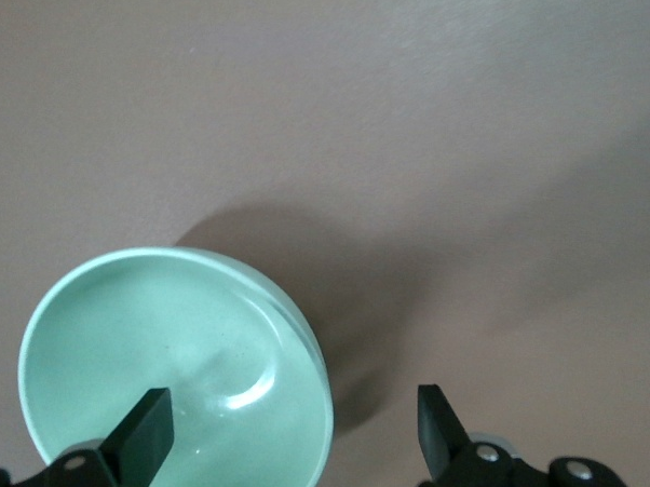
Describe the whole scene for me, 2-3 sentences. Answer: A mint-green bowl sits at the lower left on a plain, greyish-brown surface, with a bright reflection inside it. Two black gripper fingers come in from the bottom, the left one overlapping the bowl. Soft shadows spread to the right and the rest of the surface is empty.
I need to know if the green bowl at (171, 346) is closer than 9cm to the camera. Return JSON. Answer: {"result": false}
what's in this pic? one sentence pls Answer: A pale green bowl on a plain greyish-brown surface, with two black gripper fingers at the bottom edge.
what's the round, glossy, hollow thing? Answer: A bowl
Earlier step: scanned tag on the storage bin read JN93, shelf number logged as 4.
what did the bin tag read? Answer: The bin tag read JN93.
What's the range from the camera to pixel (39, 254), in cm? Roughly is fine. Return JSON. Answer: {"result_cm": 22}
